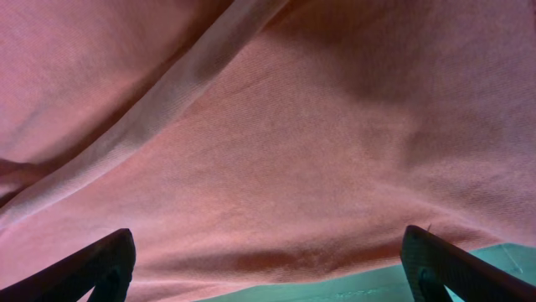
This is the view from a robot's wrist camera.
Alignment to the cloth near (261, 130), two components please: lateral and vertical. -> left: 0.002 m / up: 0.026 m
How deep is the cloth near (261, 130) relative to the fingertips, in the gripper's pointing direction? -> 0.050 m
